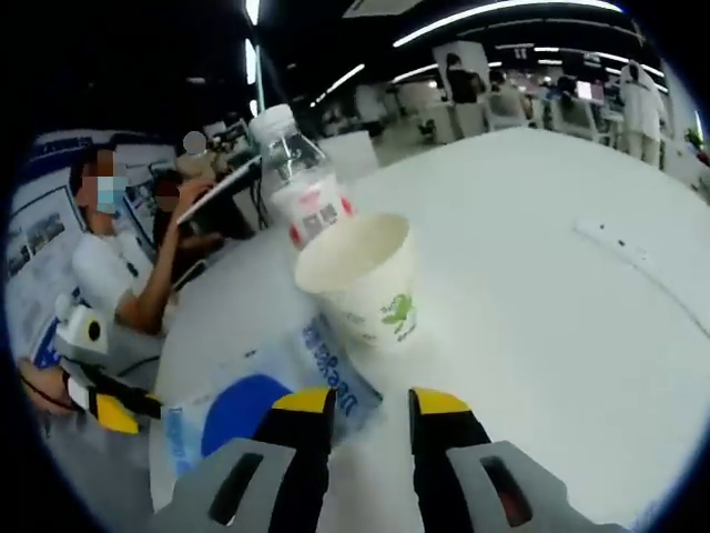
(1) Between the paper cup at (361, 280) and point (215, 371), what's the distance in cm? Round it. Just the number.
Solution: 21
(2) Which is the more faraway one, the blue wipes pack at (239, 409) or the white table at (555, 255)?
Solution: white table
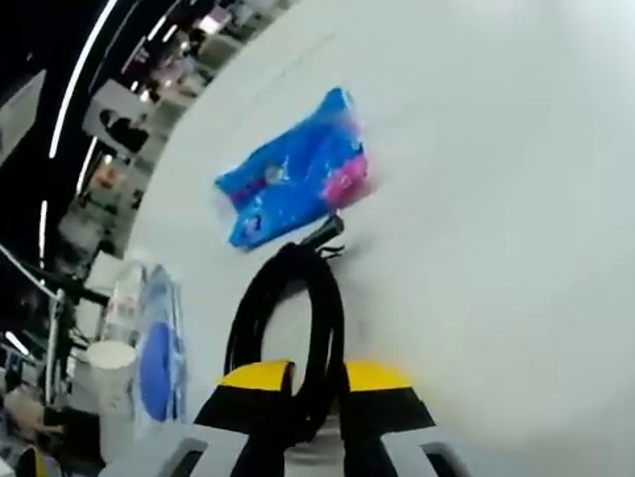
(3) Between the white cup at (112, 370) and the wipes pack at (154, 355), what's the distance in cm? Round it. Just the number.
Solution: 7
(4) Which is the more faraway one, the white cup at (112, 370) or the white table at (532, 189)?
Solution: white cup
